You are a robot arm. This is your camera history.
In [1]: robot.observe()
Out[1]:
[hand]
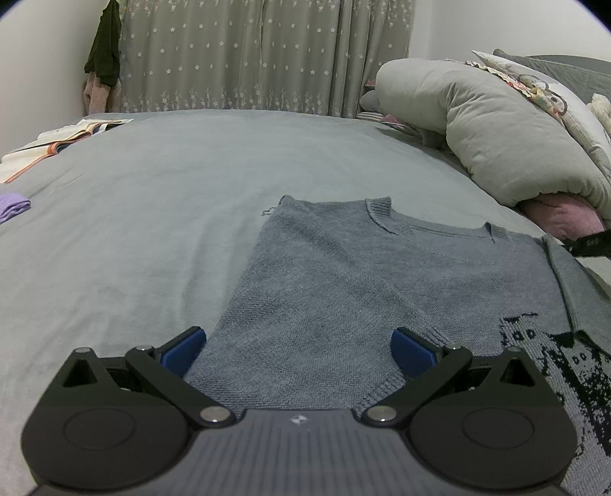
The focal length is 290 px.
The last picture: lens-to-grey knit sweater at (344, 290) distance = 163 mm
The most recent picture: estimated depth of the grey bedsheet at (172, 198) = 271 mm
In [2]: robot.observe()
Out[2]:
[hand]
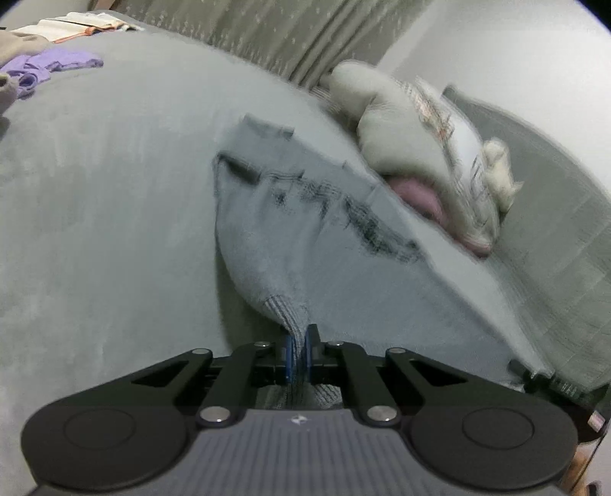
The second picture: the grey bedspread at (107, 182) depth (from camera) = 213 mm
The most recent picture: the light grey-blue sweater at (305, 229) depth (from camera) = 333 mm
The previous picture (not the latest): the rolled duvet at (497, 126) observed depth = 404 mm
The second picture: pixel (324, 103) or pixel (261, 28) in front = pixel (324, 103)
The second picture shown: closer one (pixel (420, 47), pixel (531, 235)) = pixel (531, 235)
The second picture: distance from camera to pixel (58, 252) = 150 mm
